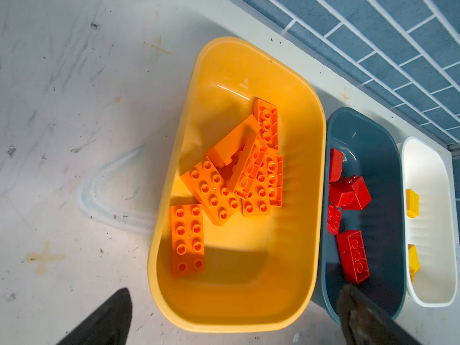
Width-wise, the orange lego at (186, 231) comes in at 1.2 inches.
The orange brick at (220, 153) has a depth from the camera of 8.7 inches.
The distance between the lens and the orange lego at (186, 231) is 8.4 inches.
The range from the camera to the yellow tub at (253, 287) is 9.5 inches.
